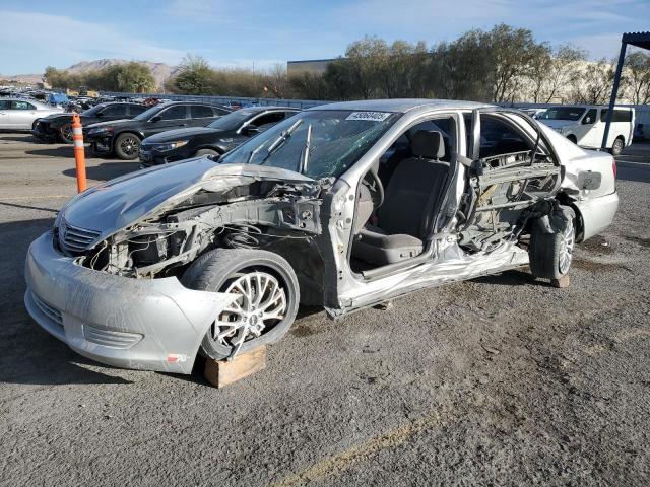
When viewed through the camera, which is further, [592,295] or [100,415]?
[592,295]

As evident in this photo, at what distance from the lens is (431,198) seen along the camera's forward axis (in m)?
4.19

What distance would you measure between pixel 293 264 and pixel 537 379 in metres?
1.78

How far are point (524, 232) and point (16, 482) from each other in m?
4.58

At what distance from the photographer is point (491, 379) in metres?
3.25

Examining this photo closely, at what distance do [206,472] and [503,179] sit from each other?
3335 millimetres

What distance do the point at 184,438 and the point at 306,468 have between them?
658mm

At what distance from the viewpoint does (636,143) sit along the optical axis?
91.9 feet

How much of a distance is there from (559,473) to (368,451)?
0.90 metres

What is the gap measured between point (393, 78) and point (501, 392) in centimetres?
4801

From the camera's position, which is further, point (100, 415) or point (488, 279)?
point (488, 279)

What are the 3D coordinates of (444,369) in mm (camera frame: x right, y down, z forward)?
(785, 832, 3357)

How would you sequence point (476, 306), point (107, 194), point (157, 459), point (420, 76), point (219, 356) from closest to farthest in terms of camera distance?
point (157, 459), point (219, 356), point (107, 194), point (476, 306), point (420, 76)

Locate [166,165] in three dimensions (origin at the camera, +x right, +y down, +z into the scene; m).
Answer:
(-1.30, -0.64, 4.18)

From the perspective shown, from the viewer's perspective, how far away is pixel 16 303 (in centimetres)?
405

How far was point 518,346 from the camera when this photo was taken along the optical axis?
3727mm

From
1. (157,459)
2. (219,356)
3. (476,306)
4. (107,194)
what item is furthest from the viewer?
(476,306)

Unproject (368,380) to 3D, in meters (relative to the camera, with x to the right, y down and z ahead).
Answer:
(0.27, 0.86, 3.18)

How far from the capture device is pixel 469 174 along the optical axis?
4176mm

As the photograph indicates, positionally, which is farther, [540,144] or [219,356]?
[540,144]

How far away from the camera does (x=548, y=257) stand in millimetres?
4742

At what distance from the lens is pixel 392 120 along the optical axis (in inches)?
154

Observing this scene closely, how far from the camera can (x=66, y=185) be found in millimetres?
9391
